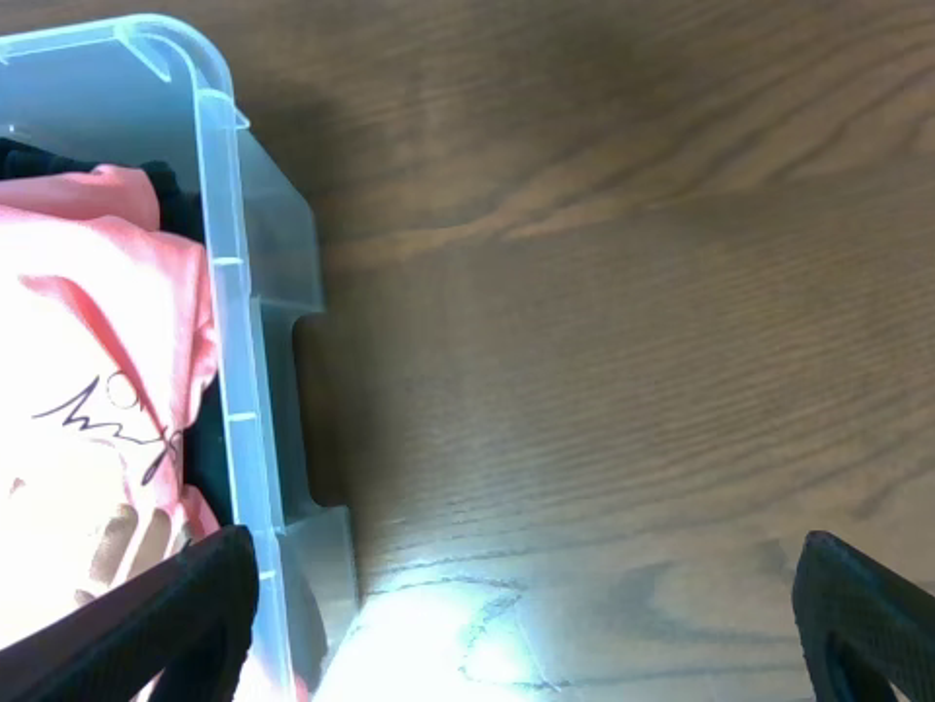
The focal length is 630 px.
Before grasping the garment seen at (65, 361), should you move the gripper right?
Answer: No
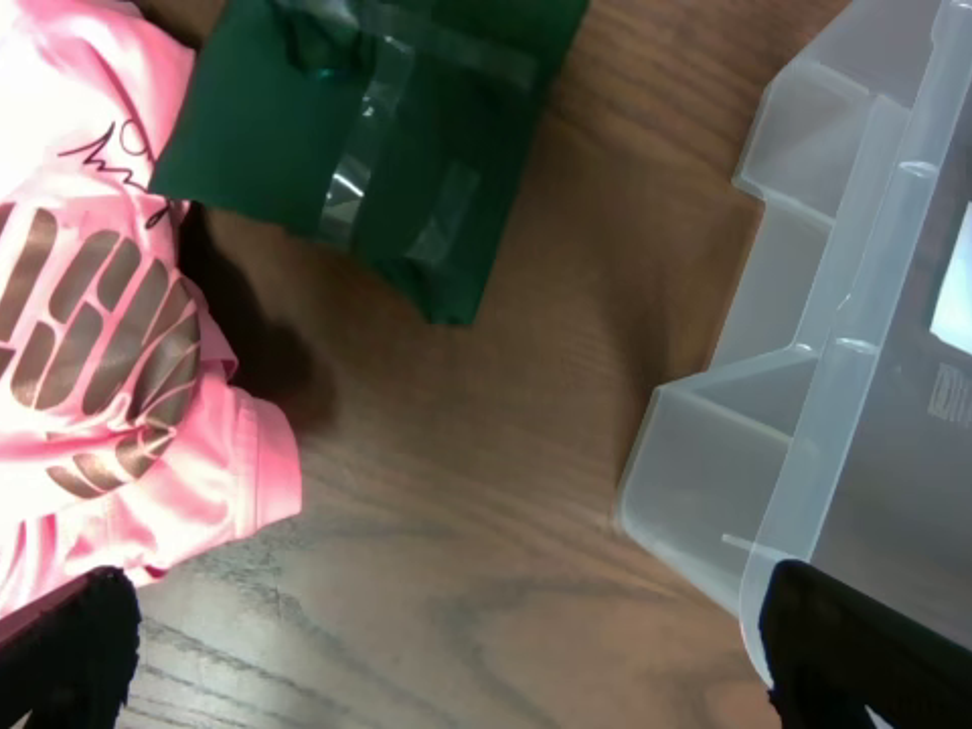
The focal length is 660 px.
Before grasping the garment seen at (55, 448), should you move the gripper right?
Answer: No
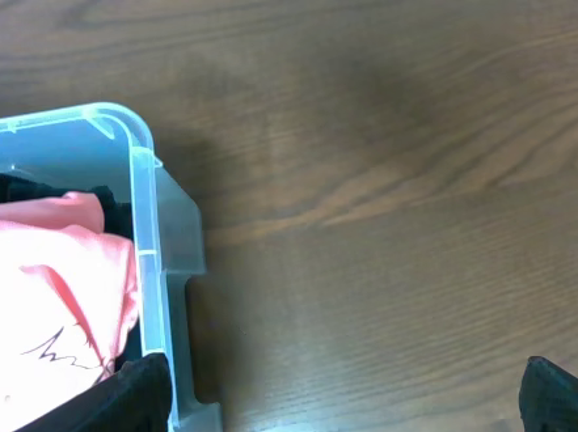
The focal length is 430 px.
Before grasping the black garment seen at (5, 189), should you move the gripper right?
Answer: No
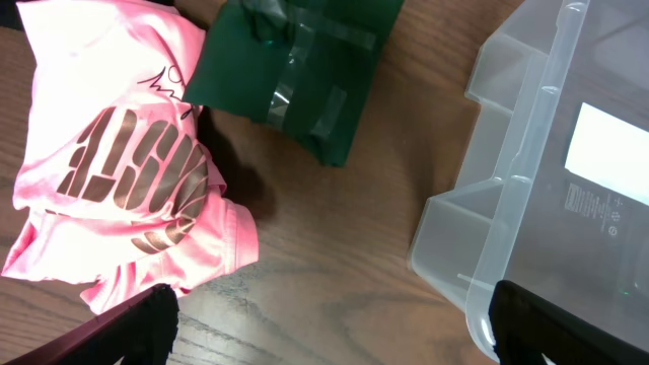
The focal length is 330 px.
Before grasping the garment seen at (134, 226), should you move the gripper right?
Answer: No
